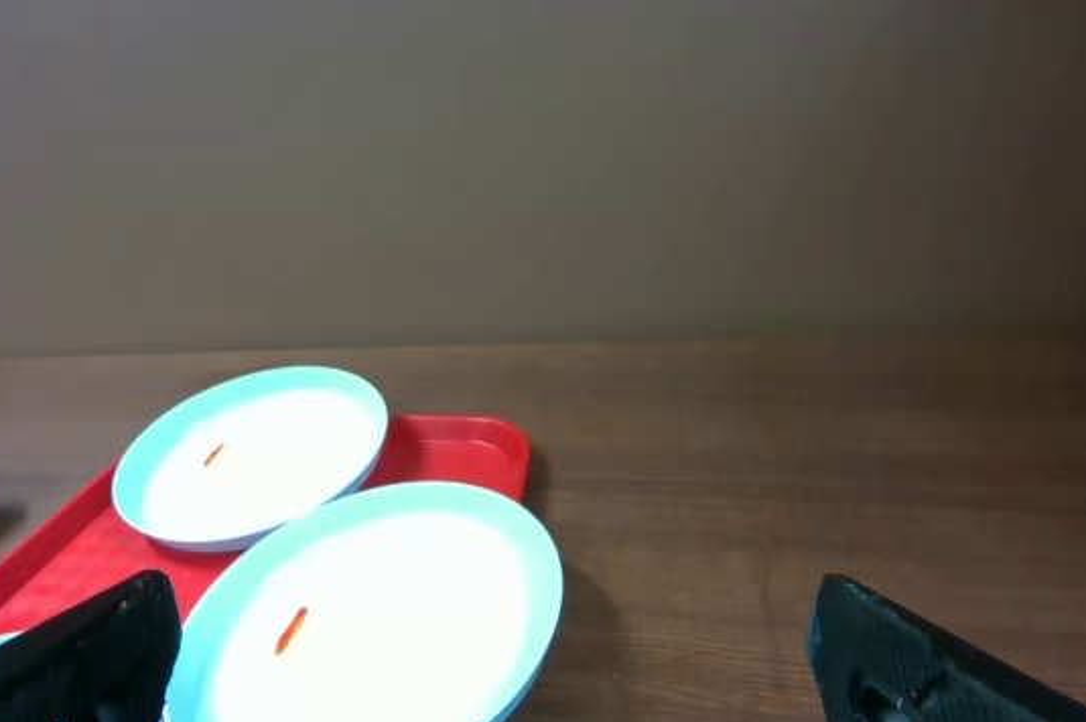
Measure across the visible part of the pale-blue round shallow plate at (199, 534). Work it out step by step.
Real span ≈ 18.2 cm
Edge pixels: (124, 521), (376, 390)
Apparent span = √((376 − 124)² + (521 − 390)²) = 284 px
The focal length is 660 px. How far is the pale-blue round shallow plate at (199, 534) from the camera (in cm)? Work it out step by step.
Distance from the camera = focal length × real span / apparent span = 660 × 18.2 / 284 = 42.3 cm
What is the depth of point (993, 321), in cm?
57.1
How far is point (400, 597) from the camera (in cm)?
34.2
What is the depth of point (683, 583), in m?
0.340
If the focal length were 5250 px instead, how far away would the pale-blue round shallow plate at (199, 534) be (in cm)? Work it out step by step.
Distance from the camera = focal length × real span / apparent span = 5250 × 18.2 / 284 = 336.4 cm
